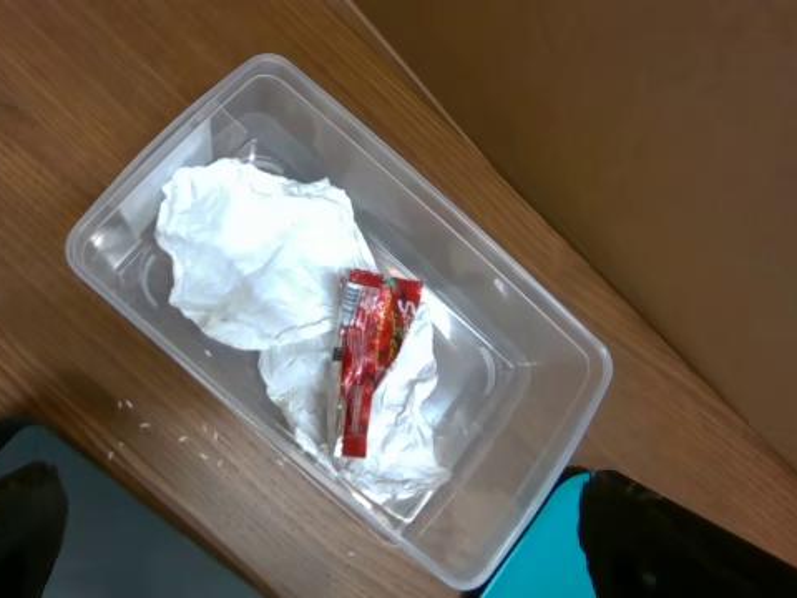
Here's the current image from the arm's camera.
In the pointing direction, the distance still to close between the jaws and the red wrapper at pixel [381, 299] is 29 centimeters.
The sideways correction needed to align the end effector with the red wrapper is 4 centimeters right.
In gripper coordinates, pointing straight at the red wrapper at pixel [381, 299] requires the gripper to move down.
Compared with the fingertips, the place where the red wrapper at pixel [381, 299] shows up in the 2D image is higher.
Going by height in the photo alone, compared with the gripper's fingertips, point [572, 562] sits lower.
